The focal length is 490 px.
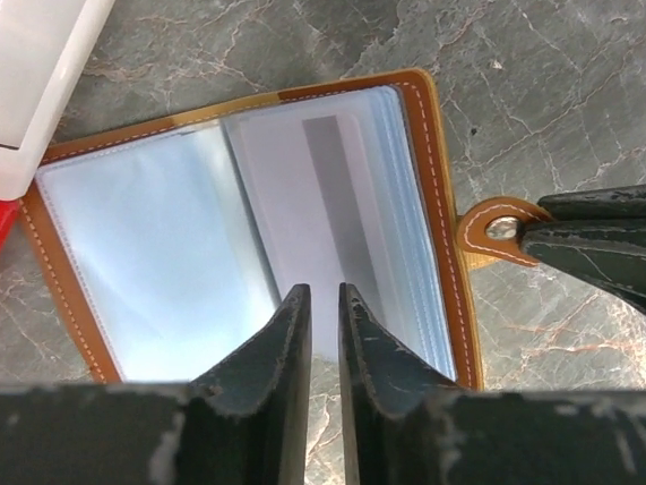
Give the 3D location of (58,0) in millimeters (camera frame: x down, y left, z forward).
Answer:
(-60, 65, 119)

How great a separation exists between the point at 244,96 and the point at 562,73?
0.409ft

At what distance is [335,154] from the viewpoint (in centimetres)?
14.1

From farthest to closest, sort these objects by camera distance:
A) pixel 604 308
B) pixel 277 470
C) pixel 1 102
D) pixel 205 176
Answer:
1. pixel 604 308
2. pixel 205 176
3. pixel 1 102
4. pixel 277 470

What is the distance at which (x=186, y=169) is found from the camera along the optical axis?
0.563ft

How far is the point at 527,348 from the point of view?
0.226m

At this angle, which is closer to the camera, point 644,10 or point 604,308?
point 644,10

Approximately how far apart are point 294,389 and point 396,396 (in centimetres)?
2.7

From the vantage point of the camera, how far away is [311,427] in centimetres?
21.6

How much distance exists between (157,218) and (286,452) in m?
0.118

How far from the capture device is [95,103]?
0.161 m

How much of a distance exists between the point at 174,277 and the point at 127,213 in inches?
1.13

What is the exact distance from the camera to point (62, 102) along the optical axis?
0.134m

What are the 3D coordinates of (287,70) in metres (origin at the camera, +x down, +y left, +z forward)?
(-0.060, 0.012, 0.170)

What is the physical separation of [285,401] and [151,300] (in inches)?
4.84

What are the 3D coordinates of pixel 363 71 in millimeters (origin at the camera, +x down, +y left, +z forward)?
(-61, -15, 175)

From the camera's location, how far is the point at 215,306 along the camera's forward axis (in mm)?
190

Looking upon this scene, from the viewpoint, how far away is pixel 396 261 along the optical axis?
14.3 centimetres

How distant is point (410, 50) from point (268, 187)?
72mm

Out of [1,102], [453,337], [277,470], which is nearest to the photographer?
[277,470]

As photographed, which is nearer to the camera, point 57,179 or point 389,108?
point 389,108

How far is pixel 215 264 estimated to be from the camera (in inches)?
7.26
